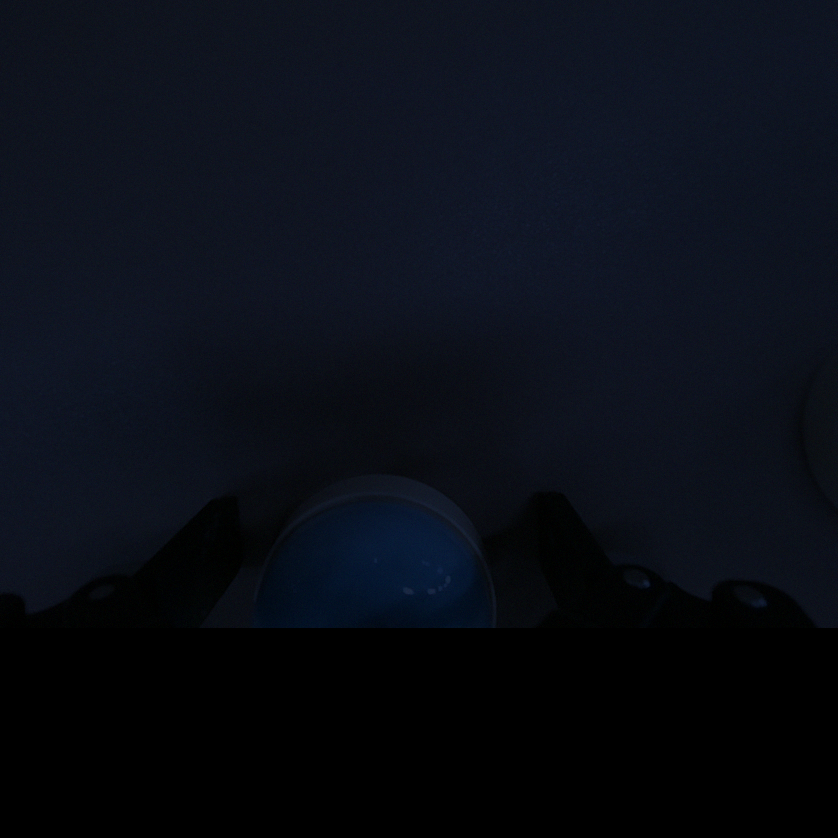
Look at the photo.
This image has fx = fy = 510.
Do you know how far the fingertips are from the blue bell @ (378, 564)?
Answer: Approximately 4.9 centimeters.
